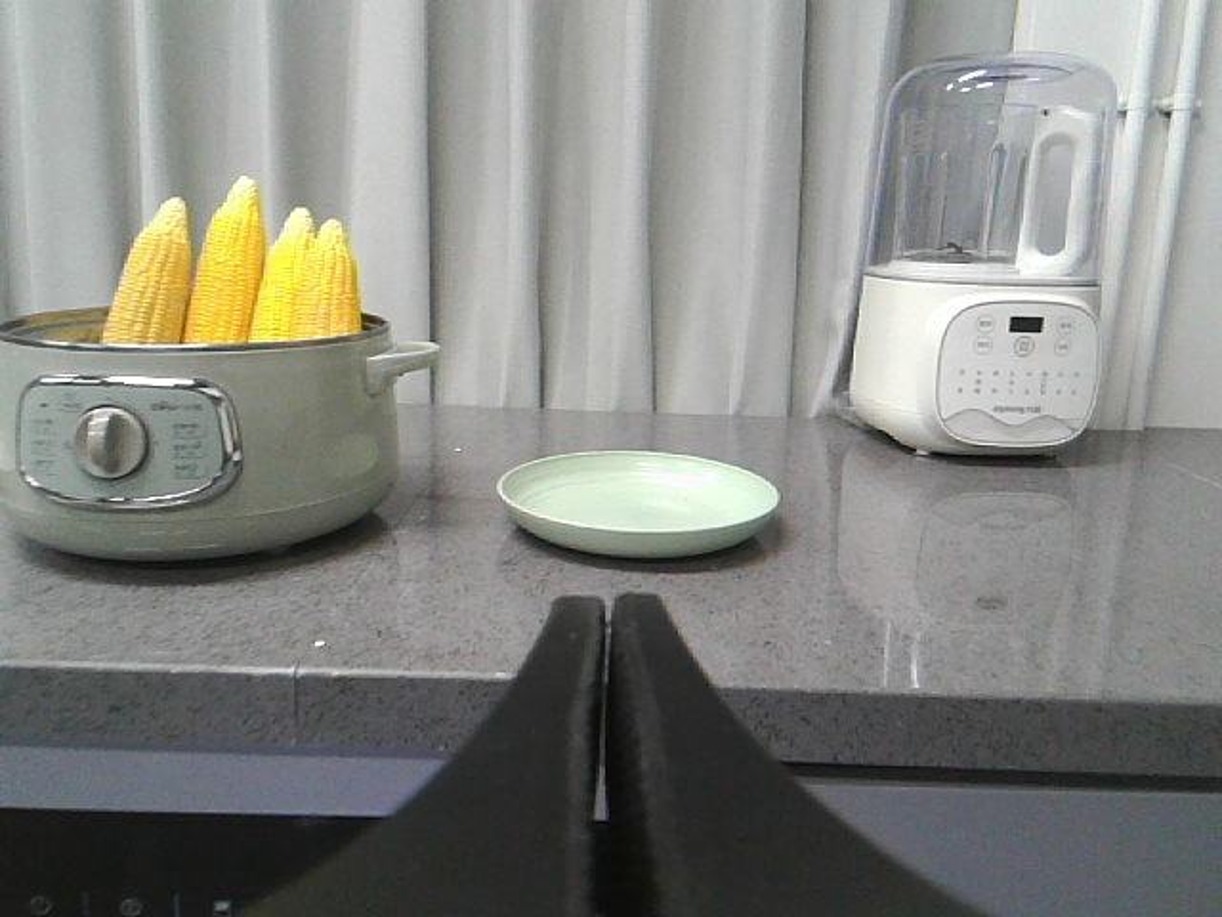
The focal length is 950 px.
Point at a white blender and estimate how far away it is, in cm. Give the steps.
Location: (978, 354)
Edge pixels: (970, 452), (993, 57)
Size in the image = sqrt((993 - 970)**2 + (452 - 57)**2) = 396 px
Physical size ~ 35.4 cm
Distance from the camera = focal length * physical size / size in the image = 950 * 35.4 / 396 = 84.9 cm
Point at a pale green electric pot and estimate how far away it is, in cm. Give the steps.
Location: (142, 449)
Edge pixels: (214, 556), (219, 346)
Size in the image = sqrt((219 - 214)**2 + (556 - 346)**2) = 210 px
Physical size ~ 12.2 cm
Distance from the camera = focal length * physical size / size in the image = 950 * 12.2 / 210 = 55.2 cm
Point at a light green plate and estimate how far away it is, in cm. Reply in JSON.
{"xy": [621, 505], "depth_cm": 69.4}
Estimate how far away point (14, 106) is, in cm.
102.0
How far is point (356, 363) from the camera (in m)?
0.591
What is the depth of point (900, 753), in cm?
46.0
